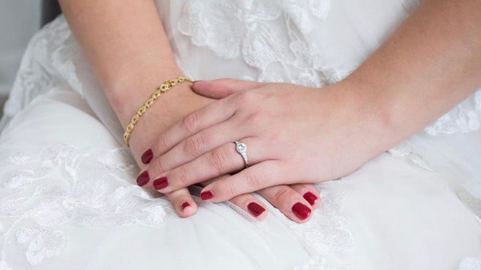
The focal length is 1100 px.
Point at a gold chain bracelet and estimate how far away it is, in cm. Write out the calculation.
Pixel: (150, 102)
Opposite edges: (122, 137), (181, 76)
Size in the image = √((181 - 122)² + (137 - 76)²) = 85 px
Physical size ≈ 6.2 cm
Depth = focal length · physical size / size in the image = 1100 · 6.2 / 85 = 80.2 cm
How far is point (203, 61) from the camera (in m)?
0.826
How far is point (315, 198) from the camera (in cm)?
71.0
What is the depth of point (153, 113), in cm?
79.3
